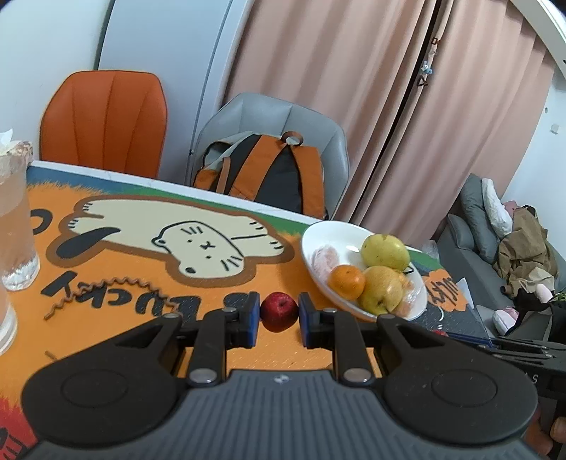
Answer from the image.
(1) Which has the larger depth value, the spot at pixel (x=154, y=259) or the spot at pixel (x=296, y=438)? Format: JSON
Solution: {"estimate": "spot at pixel (x=154, y=259)"}
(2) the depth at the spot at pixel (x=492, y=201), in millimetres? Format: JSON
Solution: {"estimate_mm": 1558}
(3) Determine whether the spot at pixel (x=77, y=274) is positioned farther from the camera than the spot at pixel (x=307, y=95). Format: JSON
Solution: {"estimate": false}
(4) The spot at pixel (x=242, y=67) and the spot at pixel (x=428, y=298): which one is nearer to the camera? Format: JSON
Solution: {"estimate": "spot at pixel (x=428, y=298)"}
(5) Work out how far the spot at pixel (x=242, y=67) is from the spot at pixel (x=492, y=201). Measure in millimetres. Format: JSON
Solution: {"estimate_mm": 2006}
